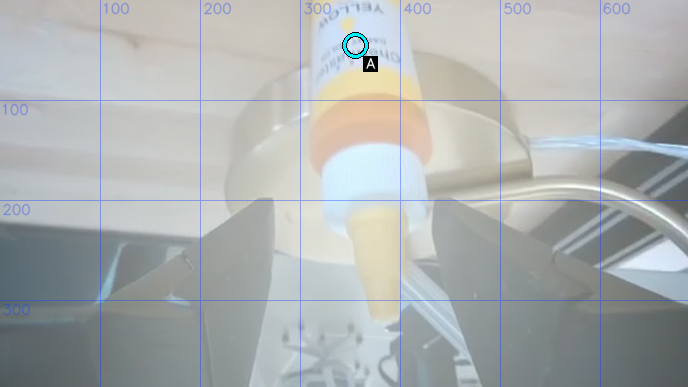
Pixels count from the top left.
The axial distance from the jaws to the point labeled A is 3.4 cm.
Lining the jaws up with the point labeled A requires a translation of 0.1 cm to the left and 4.0 cm up.
